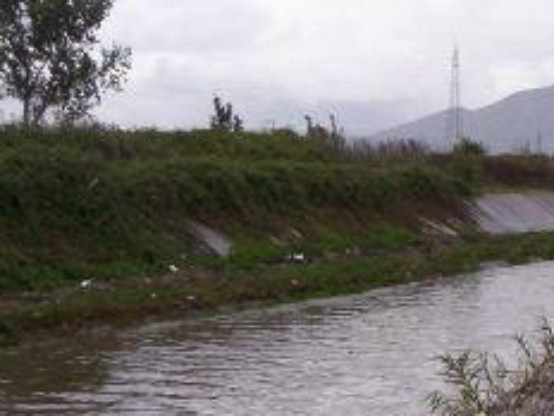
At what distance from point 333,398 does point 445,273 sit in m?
17.6

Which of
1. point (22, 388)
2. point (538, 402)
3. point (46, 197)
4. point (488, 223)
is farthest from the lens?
point (488, 223)

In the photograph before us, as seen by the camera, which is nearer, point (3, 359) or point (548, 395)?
point (548, 395)

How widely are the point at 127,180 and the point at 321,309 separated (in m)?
6.87

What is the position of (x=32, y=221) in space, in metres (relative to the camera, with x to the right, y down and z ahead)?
(-4.81, 0.26, 26.54)

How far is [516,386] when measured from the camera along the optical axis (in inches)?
457

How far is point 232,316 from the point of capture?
78.9ft

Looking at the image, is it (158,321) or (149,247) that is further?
(149,247)

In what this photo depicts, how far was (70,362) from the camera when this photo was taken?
18997mm

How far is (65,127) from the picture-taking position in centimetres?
3359

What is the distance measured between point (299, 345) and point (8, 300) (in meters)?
5.67

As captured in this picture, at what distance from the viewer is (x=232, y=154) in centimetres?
3884

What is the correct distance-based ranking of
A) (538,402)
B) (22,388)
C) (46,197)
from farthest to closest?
(46,197)
(22,388)
(538,402)

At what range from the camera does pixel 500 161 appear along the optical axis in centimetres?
5160

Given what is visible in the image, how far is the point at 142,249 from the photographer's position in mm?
27934

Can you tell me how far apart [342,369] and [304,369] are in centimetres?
53

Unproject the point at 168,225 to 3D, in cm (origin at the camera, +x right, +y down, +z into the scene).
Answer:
(-245, 41, 3006)

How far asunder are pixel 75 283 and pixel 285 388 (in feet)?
32.5

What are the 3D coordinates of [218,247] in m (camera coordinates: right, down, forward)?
(-1.34, 0.92, 30.41)

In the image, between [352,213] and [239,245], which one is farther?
[352,213]

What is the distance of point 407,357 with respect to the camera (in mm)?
18597

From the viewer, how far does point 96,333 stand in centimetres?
2182

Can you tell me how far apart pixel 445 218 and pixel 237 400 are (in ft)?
88.7
